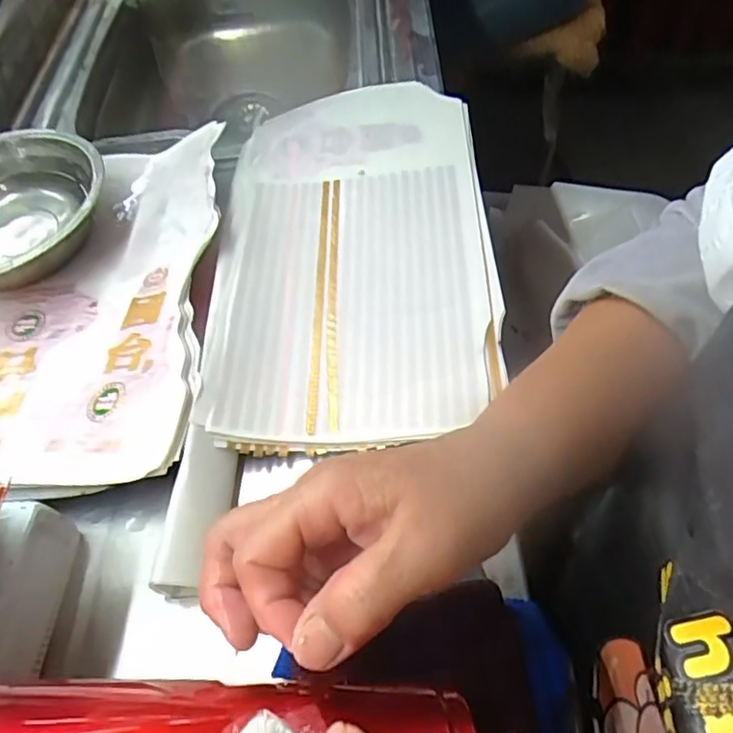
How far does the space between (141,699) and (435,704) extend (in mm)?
103

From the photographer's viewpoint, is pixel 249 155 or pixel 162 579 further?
pixel 249 155

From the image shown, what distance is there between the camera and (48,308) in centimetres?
46.5

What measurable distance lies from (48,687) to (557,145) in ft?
4.142

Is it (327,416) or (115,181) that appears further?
(115,181)

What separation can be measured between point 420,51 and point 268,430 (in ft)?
1.473

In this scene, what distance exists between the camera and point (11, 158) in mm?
516

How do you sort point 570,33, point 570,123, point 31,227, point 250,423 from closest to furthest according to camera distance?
point 250,423 → point 31,227 → point 570,33 → point 570,123

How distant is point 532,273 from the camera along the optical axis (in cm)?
106.3

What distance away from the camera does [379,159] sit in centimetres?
52.0

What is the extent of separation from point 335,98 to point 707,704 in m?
0.549

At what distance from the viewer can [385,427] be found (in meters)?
0.369

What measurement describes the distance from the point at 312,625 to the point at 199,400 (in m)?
0.201

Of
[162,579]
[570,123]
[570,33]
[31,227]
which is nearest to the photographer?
[162,579]

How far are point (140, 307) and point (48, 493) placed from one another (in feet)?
0.464

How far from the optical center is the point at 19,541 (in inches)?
12.58

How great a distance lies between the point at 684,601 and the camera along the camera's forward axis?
208 mm

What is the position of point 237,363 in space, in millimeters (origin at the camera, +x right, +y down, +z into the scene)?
(-84, -2, 403)

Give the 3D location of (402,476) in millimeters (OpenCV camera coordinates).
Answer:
(13, 39, 216)

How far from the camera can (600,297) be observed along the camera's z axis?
1.037 ft

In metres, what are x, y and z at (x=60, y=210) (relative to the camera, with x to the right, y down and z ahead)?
(-0.257, -0.131, 0.518)

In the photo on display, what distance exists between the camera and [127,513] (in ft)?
1.215

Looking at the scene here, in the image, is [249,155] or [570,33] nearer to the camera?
[249,155]
